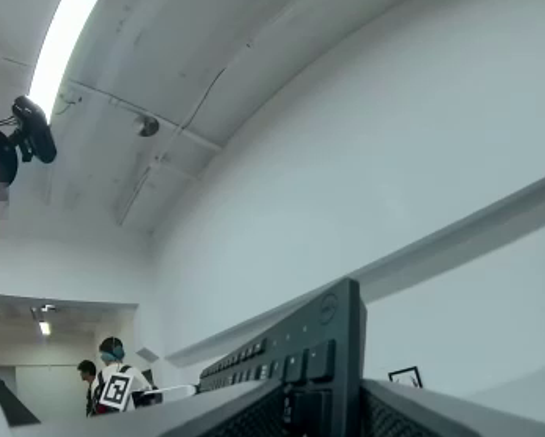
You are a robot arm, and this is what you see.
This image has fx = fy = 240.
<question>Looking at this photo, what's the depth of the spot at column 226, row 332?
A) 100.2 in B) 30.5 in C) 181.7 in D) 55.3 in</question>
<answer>D</answer>
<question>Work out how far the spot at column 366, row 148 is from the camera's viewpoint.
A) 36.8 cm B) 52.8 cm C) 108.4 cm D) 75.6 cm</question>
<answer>C</answer>
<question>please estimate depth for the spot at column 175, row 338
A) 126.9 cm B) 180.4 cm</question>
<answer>B</answer>
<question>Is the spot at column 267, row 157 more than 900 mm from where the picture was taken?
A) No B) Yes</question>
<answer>B</answer>
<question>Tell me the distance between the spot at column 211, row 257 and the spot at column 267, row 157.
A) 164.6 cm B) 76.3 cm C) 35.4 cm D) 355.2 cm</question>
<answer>B</answer>
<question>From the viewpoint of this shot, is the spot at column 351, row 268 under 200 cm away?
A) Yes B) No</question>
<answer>A</answer>
